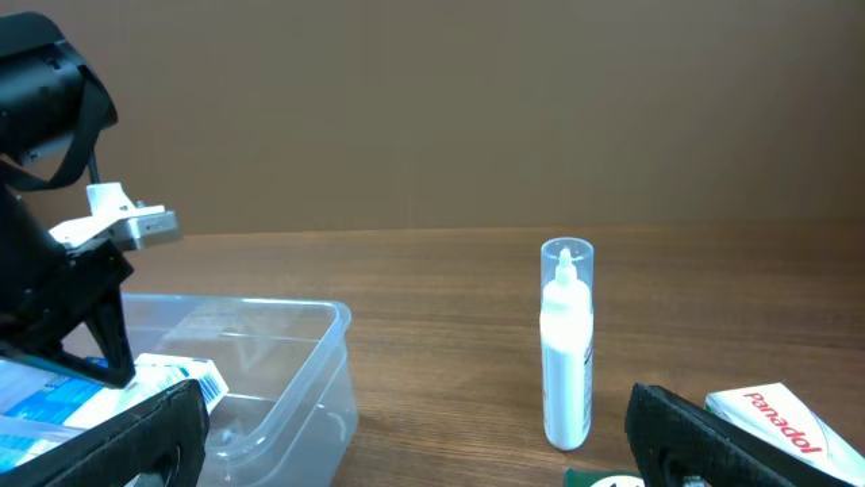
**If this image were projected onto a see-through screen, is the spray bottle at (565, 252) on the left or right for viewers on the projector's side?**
right

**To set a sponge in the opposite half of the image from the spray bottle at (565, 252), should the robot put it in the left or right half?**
left

